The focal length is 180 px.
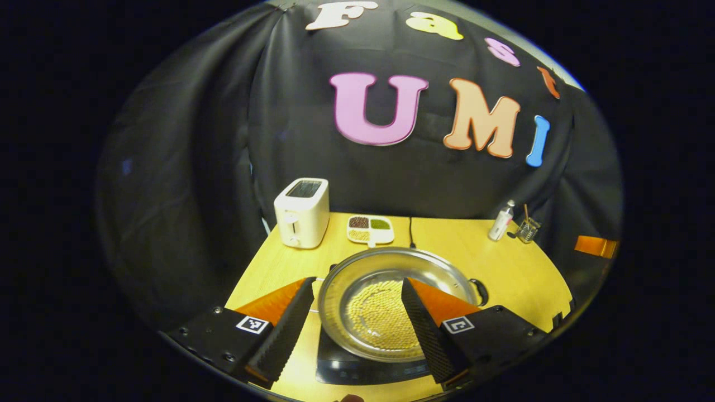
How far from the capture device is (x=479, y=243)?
54.1 centimetres

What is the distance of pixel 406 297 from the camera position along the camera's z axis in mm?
128

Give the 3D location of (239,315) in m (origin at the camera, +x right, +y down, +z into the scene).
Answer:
(-0.065, 0.069, 0.062)

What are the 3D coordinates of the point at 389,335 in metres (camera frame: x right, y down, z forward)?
(0.051, 0.246, 0.214)

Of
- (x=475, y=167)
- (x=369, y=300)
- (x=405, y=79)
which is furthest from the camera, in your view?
(x=475, y=167)

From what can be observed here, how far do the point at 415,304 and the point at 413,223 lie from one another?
570mm

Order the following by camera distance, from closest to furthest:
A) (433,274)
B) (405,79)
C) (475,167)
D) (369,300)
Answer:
(369,300) < (433,274) < (405,79) < (475,167)

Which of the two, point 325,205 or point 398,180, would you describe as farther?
point 398,180

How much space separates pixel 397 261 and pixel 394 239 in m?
0.23

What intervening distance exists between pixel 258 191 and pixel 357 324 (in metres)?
0.65

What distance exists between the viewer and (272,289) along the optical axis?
32.8cm

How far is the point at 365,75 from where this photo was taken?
433 mm

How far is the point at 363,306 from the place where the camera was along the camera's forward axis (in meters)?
0.27

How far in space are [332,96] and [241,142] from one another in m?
0.39

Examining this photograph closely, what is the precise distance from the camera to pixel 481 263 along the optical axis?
44.6 cm

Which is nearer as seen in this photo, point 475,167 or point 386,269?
point 386,269

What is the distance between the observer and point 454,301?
0.309 feet

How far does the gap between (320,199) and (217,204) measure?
0.41m

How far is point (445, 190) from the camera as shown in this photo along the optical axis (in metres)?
0.62

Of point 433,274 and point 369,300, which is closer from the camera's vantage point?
point 369,300

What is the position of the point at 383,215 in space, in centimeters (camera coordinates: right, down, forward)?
(9.8, 5.0, 68.3)

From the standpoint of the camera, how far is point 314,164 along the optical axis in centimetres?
60.3

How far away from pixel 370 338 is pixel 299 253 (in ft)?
1.04
